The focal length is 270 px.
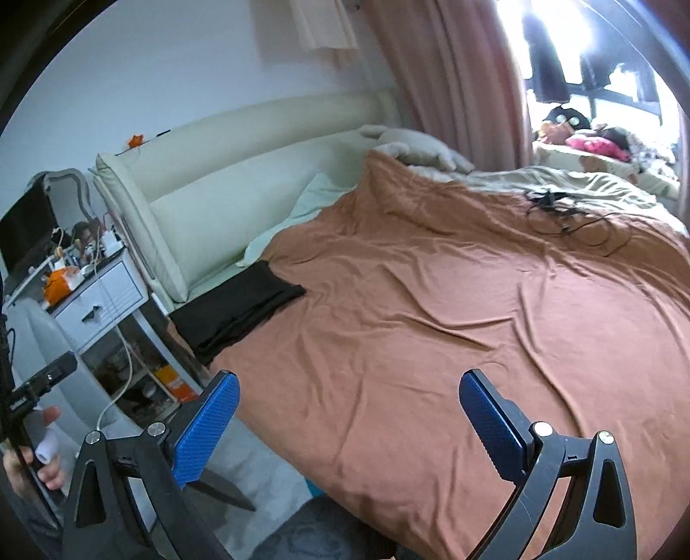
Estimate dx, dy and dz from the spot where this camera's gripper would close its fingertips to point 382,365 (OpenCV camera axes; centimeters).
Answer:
(4.4, 5.9, 22.8)

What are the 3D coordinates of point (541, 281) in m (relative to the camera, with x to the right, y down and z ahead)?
(0.369, -0.027, 0.416)

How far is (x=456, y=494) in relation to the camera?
7.52 inches

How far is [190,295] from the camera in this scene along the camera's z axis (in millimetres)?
924

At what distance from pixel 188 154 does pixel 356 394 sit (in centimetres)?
122.3

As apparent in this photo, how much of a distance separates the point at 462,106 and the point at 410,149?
60.3 centimetres

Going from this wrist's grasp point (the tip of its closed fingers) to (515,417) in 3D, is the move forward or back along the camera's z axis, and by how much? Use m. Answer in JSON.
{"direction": "back", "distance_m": 0.061}

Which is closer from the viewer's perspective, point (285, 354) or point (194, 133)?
point (285, 354)

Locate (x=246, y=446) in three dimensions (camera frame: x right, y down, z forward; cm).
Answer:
(-35.9, 52.3, 76.5)

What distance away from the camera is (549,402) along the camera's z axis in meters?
0.233

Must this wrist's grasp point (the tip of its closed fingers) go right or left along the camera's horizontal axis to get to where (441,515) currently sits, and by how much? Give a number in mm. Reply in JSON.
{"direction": "right", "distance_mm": 86}

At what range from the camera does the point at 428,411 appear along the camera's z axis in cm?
28.3

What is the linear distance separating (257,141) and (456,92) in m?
1.201

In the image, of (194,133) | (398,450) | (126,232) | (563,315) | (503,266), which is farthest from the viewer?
(194,133)

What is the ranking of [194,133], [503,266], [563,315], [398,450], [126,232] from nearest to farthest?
[398,450]
[563,315]
[503,266]
[126,232]
[194,133]

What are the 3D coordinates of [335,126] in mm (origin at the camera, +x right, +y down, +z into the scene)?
(-88, -1077, 1444)

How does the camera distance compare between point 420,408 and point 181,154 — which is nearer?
point 420,408

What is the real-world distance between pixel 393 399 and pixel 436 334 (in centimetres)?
13.0

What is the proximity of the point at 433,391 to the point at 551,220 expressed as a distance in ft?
1.568

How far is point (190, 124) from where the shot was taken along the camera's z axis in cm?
88.1

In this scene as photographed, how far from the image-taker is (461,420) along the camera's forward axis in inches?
10.25

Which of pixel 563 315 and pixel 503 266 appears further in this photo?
pixel 503 266

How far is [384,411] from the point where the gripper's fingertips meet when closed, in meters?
0.201

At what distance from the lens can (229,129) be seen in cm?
101.7

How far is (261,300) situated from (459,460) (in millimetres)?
496

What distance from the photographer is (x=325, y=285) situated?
1.871 ft

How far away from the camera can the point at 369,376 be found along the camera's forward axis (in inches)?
13.50
